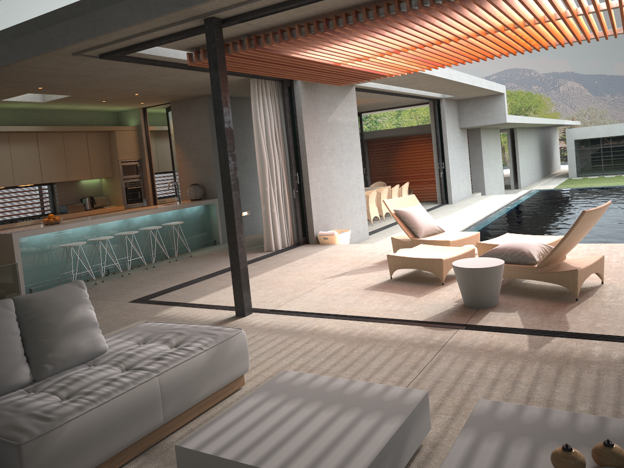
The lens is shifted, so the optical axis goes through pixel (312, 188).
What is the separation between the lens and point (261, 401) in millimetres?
2835

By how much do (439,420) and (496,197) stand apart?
50.7 ft

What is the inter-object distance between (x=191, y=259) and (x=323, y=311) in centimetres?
437

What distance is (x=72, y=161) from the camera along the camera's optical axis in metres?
10.5

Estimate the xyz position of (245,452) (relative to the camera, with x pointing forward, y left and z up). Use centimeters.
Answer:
(235, 29, -115)

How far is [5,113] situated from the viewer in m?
9.84

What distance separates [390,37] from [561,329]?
3498 mm

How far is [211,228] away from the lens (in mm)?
10717

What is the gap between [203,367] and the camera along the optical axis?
3271mm

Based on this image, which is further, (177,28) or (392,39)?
(392,39)

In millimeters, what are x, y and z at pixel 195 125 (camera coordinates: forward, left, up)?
(10781, 2324, 1273)

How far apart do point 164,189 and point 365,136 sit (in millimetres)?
8589

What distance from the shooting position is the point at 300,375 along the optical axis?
313 cm

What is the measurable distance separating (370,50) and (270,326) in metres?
3.60

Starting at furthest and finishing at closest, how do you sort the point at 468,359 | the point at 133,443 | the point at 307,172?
the point at 307,172 → the point at 468,359 → the point at 133,443

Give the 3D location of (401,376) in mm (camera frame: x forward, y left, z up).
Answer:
(3579, -593, -1246)

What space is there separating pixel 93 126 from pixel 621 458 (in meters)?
10.5

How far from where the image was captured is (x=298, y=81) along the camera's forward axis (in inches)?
372

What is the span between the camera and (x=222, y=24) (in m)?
5.32

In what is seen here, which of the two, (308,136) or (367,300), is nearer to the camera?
(367,300)

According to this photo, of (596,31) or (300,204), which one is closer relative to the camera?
(596,31)

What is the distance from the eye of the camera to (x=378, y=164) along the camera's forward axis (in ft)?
74.4

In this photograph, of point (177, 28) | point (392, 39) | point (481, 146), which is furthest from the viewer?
point (481, 146)
